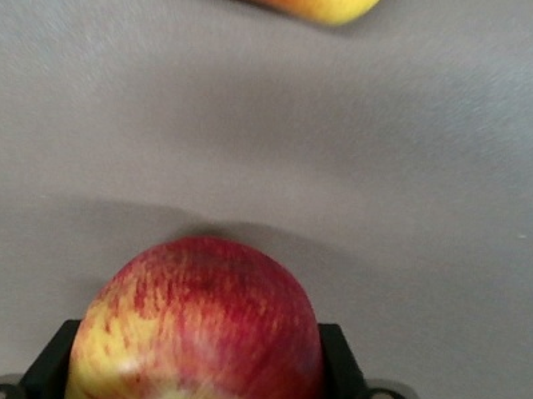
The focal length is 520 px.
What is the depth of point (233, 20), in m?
0.171
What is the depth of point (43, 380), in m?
0.121
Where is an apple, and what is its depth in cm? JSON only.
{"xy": [195, 380], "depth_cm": 12.3}
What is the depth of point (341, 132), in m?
0.179
